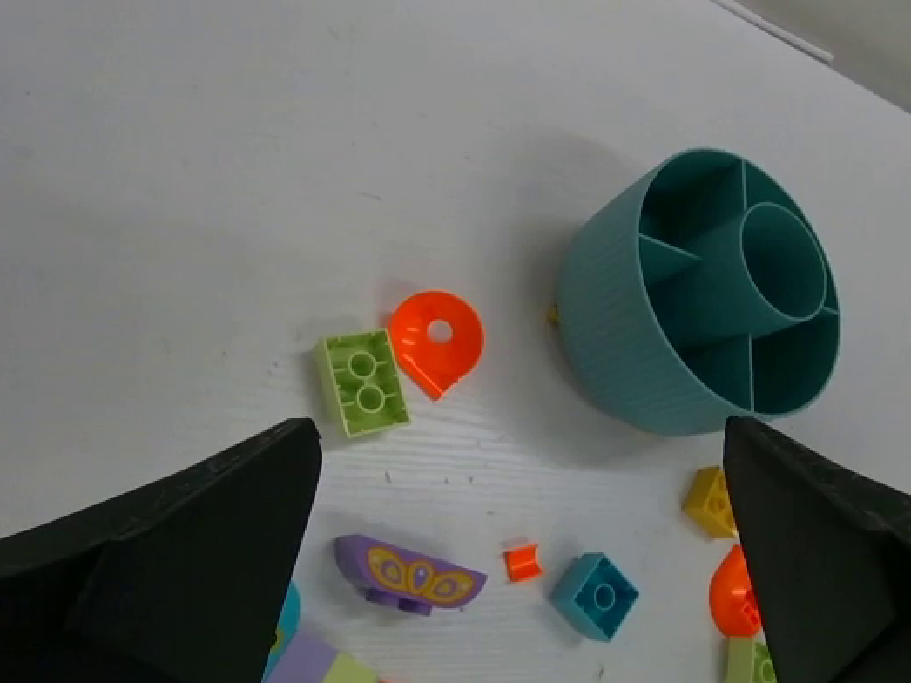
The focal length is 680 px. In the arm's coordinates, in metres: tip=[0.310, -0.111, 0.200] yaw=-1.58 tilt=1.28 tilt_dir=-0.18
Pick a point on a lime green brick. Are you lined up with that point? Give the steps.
Lime green brick: pixel (357, 370)
Where the gripper would land, going straight down: (315, 520)
Offset right in the picture ≈ 0.010 m
Offset up in the picture ≈ 0.068 m
Picture right, in the arm's axes = (cos(yaw), sin(yaw)) = (cos(-1.58), sin(-1.58)) = (-0.009, -1.000)
Picture up, in the arm's axes = (-sin(yaw), cos(yaw)) = (1.000, -0.009)
Move = offset right * picture right + offset up * picture up = 0.010 * (-0.009, -1.000) + 0.068 * (1.000, -0.009) = (0.068, -0.011) m
Goal = tip + move = (0.310, -0.111) + (0.068, -0.011) = (0.378, -0.122) m
Length of the move = sqrt(0.068^2 + (-0.011)^2) = 0.069 m
Lined up (within 0.02 m)? 0.069 >= 0.02, so no
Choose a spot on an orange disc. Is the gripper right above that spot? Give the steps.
Orange disc: pixel (436, 330)
Where the gripper would land, going straight down: (315, 520)
Offset right in the picture ≈ 0.051 m
Offset up in the picture ≈ 0.099 m
Picture right, in the arm's axes = (cos(yaw), sin(yaw)) = (cos(-1.58), sin(-1.58)) = (-0.009, -1.000)
Picture up, in the arm's axes = (-sin(yaw), cos(yaw)) = (1.000, -0.009)
Move = offset right * picture right + offset up * picture up = 0.051 * (-0.009, -1.000) + 0.099 * (1.000, -0.009) = (0.099, -0.052) m
Goal = tip + move = (0.310, -0.111) + (0.099, -0.052) = (0.409, -0.163) m
Length of the move = sqrt(0.099^2 + (-0.052)^2) = 0.112 m
Lined up (within 0.02 m)? 0.112 >= 0.02, so no
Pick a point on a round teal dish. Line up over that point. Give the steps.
Round teal dish: pixel (699, 309)
Where the gripper would land, going straight down: (315, 520)
Offset right in the picture ≈ 0.163 m
Offset up in the picture ≈ 0.106 m
Picture right, in the arm's axes = (cos(yaw), sin(yaw)) = (cos(-1.58), sin(-1.58)) = (-0.009, -1.000)
Picture up, in the arm's axes = (-sin(yaw), cos(yaw)) = (1.000, -0.009)
Move = offset right * picture right + offset up * picture up = 0.163 * (-0.009, -1.000) + 0.106 * (1.000, -0.009) = (0.105, -0.164) m
Goal = tip + move = (0.310, -0.111) + (0.105, -0.164) = (0.415, -0.275) m
Length of the move = sqrt(0.105^2 + (-0.164)^2) = 0.195 m
Lined up already (within 0.02 m)? 0.195 >= 0.02, so no
